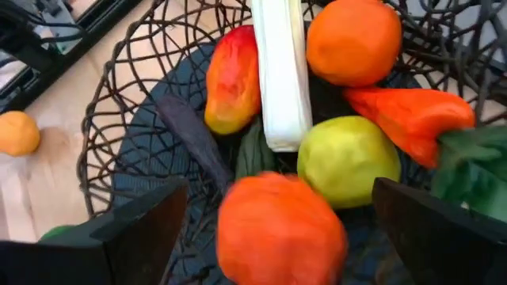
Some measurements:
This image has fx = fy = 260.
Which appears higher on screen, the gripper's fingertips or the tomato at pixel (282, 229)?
The gripper's fingertips
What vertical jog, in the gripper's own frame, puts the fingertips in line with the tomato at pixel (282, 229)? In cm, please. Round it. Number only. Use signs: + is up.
-4
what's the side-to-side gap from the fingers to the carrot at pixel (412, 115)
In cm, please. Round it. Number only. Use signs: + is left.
-8
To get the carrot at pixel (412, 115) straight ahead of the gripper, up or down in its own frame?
up
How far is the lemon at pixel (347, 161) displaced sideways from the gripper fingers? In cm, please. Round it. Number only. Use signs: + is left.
-5
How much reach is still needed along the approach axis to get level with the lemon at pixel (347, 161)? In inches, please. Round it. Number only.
2
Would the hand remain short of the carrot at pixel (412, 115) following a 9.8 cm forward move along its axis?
No
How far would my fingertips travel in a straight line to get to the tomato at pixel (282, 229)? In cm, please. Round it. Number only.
4
